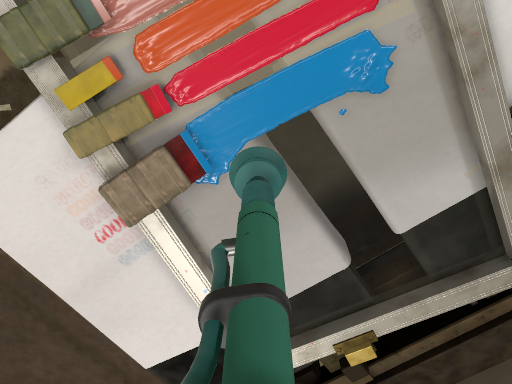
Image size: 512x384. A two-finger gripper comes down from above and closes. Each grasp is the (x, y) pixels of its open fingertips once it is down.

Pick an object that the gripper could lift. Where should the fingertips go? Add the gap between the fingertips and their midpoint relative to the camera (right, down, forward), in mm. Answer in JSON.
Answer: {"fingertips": [[109, 93], [136, 139]], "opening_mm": 57, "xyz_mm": [-147, -83, 452]}

